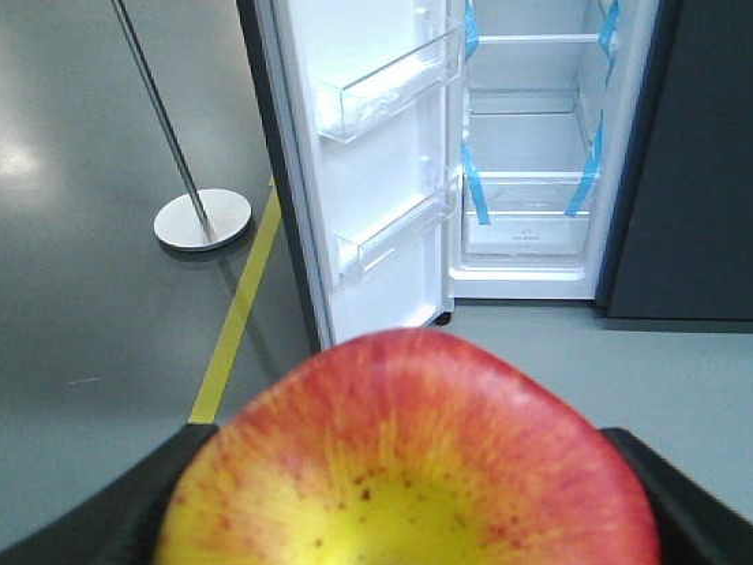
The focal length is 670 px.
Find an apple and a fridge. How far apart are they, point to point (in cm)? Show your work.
Apple: pixel (408, 501), depth ≈ 8.7 cm
Fridge: pixel (448, 137), depth ≈ 124.1 cm
Offset across the image ≈ 34.6 cm
Depth offset = 124.1 - 8.7 = 115.4 cm
Distance = √(offset across the image² + depth offset²) = √(34.6² + 115.4²) = 120.5 cm
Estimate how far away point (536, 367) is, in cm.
151.9
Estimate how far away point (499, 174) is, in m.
1.454
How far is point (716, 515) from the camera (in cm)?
8.9
